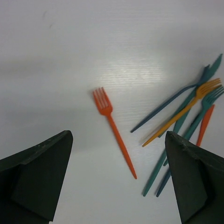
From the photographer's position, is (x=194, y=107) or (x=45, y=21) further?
(x=194, y=107)

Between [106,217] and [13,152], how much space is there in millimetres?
197

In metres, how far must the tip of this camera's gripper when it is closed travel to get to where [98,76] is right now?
0.15

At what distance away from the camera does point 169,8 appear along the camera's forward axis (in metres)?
0.28

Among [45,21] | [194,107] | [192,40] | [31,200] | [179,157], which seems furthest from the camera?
[194,107]

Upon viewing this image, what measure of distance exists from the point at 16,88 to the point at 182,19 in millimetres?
276

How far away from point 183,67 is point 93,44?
0.16m

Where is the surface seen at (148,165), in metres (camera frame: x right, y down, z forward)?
(0.067, 0.098, 0.325)

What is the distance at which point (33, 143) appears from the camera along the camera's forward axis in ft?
0.93

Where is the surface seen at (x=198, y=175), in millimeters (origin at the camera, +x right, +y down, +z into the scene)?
(40, 30, 82)

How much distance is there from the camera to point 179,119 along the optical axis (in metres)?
0.32

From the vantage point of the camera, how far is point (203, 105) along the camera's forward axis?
12.59 inches

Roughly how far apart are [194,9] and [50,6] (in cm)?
22.4

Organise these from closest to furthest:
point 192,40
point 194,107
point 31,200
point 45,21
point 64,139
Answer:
point 31,200 < point 64,139 < point 45,21 < point 192,40 < point 194,107

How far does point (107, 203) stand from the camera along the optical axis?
0.32 m

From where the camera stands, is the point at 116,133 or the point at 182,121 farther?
the point at 182,121

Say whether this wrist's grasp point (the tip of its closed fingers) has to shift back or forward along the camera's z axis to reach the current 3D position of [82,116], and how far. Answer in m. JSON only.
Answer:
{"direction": "forward", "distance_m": 0.140}

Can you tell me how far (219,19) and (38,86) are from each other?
1.032ft

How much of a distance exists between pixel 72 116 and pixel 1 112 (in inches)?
3.87

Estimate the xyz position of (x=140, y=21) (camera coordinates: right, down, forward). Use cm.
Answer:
(4.4, -13.9, 27.8)

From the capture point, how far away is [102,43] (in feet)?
0.90

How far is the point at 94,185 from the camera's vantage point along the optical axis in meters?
0.31

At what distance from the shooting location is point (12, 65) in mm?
261

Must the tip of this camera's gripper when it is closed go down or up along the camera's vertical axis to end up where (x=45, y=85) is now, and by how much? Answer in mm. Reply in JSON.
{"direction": "up", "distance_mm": 57}

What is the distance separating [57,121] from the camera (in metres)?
0.28

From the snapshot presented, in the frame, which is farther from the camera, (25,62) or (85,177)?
(85,177)

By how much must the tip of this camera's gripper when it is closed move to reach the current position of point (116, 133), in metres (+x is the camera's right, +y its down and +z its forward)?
(0.002, 0.016, 0.149)
